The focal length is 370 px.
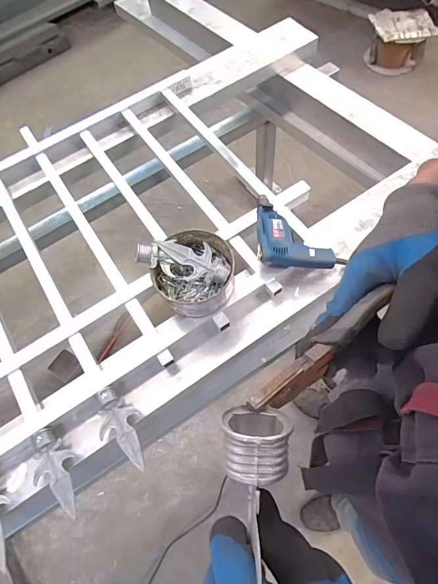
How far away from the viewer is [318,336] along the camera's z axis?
261 mm

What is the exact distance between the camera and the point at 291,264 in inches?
29.72

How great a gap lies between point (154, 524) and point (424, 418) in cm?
119.4

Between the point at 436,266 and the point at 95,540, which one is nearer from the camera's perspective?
the point at 436,266

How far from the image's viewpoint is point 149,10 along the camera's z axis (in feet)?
4.92

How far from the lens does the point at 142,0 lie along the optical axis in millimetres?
1524

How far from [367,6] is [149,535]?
290.0 cm

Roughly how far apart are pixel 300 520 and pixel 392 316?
1.12 metres

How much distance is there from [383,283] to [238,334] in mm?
500

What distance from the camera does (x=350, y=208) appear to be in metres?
0.86

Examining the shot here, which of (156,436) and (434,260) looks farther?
(156,436)

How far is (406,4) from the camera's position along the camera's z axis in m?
2.02

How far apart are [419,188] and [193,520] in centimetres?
120.2

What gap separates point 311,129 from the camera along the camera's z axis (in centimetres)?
118.7

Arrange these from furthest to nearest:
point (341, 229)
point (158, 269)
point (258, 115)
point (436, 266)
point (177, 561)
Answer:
point (258, 115), point (177, 561), point (341, 229), point (158, 269), point (436, 266)

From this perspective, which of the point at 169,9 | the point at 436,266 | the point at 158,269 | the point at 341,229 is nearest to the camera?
the point at 436,266

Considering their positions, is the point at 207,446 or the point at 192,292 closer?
the point at 192,292

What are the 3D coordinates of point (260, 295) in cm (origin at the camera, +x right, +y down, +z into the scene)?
(8.9, 0.8, 79.4)

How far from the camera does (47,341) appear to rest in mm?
752

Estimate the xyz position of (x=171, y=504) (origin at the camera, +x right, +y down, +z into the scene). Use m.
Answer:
(-0.152, 0.680, 1.189)

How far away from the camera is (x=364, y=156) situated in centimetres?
107.6

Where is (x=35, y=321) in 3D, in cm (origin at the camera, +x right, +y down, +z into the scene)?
(-75.9, 12.1, 154.4)

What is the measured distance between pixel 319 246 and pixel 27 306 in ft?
4.14
